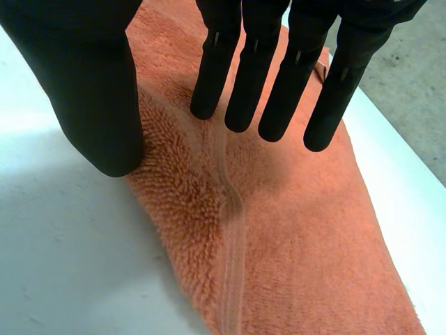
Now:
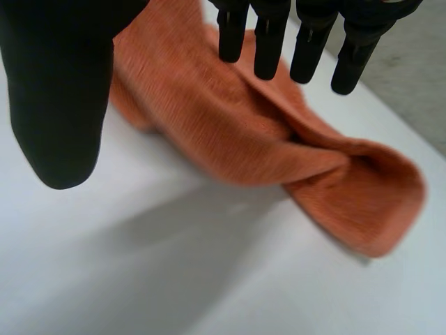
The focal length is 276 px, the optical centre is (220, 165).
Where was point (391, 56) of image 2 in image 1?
[391, 55]
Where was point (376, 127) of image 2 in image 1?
[373, 132]
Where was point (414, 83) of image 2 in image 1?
[413, 88]
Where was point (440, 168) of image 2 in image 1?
[434, 187]
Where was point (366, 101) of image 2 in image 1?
[361, 102]
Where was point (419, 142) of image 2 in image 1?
[412, 155]
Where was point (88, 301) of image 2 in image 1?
out of view
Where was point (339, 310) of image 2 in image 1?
out of view
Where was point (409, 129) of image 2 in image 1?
[402, 139]
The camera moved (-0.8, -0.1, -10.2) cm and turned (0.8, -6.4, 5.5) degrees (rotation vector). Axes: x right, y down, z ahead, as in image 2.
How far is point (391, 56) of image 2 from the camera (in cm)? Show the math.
Same point in image 1: (391, 55)
Lens distortion: small
Corrected for the turn = (391, 55) rotated by (-0.8, 6.4, -5.5) degrees = (423, 32)
Disparity in x = 423 − 391 = 32 px
Pixels from centre = 423 − 220 = 203 px
Depth = (focal length × move right − pixels from centre × move ahead) / disparity = (276 × (-0.8) − 203 × (-10.2)) / 32 = (-220.8 − (-2070.6)) / 32 = 1849.8 / 32 = 57.8 cm
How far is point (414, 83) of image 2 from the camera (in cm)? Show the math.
Same point in image 1: (413, 88)
Lens distortion: small
Corrected for the turn = (413, 88) rotated by (-0.8, 6.4, -5.5) degrees = (453, 64)
Disparity in x = 453 − 414 = 39 px
Pixels from centre = 453 − 220 = 233 px
Depth = (focal length × move right − pixels from centre × move ahead) / disparity = (276 × (-0.8) − 233 × (-10.2)) / 39 = (-220.8 − (-2376.6)) / 39 = 2155.8 / 39 = 55.3 cm
